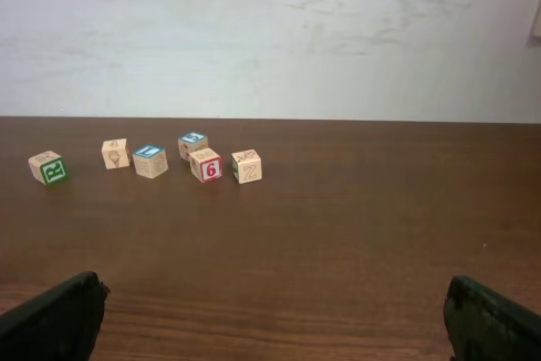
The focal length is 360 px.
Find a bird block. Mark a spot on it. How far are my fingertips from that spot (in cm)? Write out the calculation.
Where the fingertips would meet: at (271, 292), depth ≈ 9.5 cm
Bird block: at (205, 160), depth ≈ 44.7 cm
Forward = object depth - fingertip depth = 44.7 - 9.5 = 35.2 cm
Right of the fingertips ≈ -8.3 cm
Down from the fingertips ≈ -3.5 cm
Straight-line distance = √(forward² + right² + down²) = √(35.2² + (-8.3)² + (-3.5)²) = 36.3 cm
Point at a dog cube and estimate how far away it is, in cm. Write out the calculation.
Location: (48, 167)
Edges: (42, 153), (54, 182)
Size in pixels = √((54 - 42)² + (182 - 153)²) = 31 px
Physical size ≈ 4.1 cm
Distance from the camera = focal length · physical size / size in pixels = 360 · 4.1 / 31 = 47.6 cm
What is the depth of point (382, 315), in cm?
28.2
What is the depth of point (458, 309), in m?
0.09
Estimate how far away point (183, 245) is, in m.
0.35
